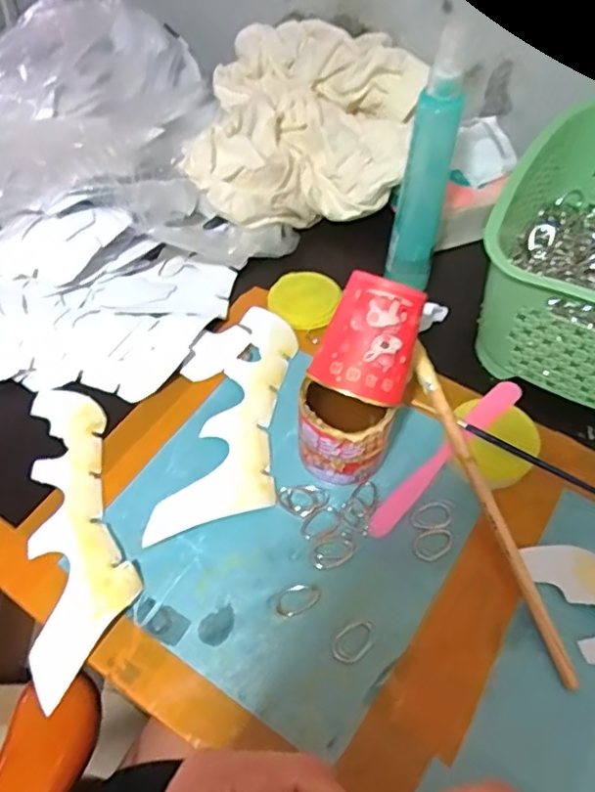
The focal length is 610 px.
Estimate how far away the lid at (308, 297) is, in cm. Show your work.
Edges: (267, 298), (340, 298)
Real span: about 6.6 cm
Apparent span = 340 - 267 = 73 px
Distance from the camera = focal length * real span / apparent span = 610 * 6.6 / 73 = 55.2 cm
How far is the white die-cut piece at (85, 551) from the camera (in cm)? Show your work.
Edges: (44, 392), (50, 715)
Real span: about 22.9 cm
Apparent span = sqrt((50 - 44)^2 + (715 - 392)^2) = 323 px
Distance from the camera = focal length * real span / apparent span = 610 * 22.9 / 323 = 43.2 cm
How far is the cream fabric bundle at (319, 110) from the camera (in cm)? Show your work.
Edges: (184, 153), (408, 151)
Real span: about 22.4 cm
Apparent span = sqrt((408 - 184)^2 + (153 - 151)^2) = 224 px
Distance from the camera = focal length * real span / apparent span = 610 * 22.4 / 224 = 61.0 cm
